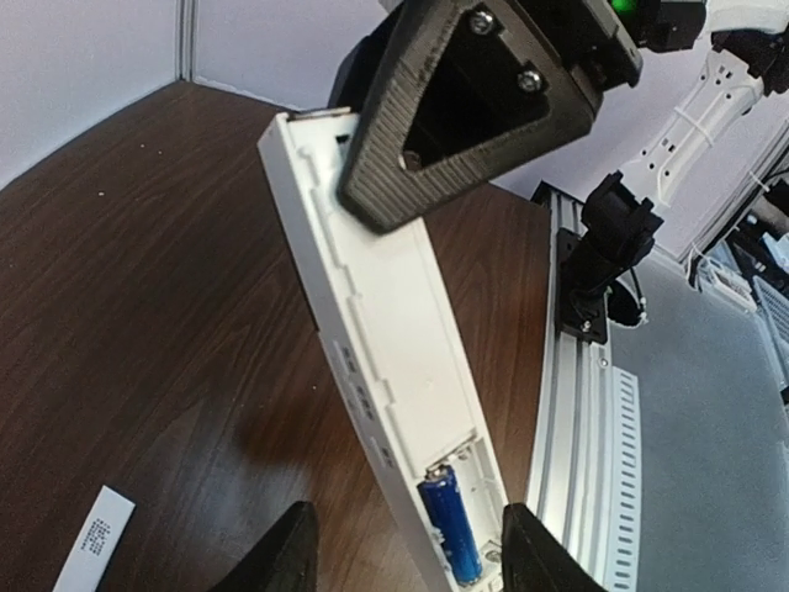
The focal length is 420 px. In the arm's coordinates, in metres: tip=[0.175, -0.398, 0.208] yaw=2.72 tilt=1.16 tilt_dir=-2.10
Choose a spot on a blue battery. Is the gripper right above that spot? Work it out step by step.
Blue battery: pixel (439, 490)
Where the gripper would land: (402, 529)
Error right in the image ~ 0.007 m
Error up in the image ~ 0.009 m
Image right, in the arm's axes = (cos(yaw), sin(yaw)) = (cos(2.72), sin(2.72)) = (-0.912, 0.409)
Image up, in the arm's axes = (-sin(yaw), cos(yaw)) = (-0.409, -0.912)
Move = error right * image right + error up * image up = 0.007 * (-0.912, 0.409) + 0.009 * (-0.409, -0.912) = (-0.010, -0.005) m
New position = tip + move = (0.175, -0.398) + (-0.010, -0.005) = (0.165, -0.403) m
Distance to move = sqrt((-0.010)**2 + (-0.005)**2) = 0.011 m
Lined up (within 0.02 m)? 0.011 < 0.02, so yes
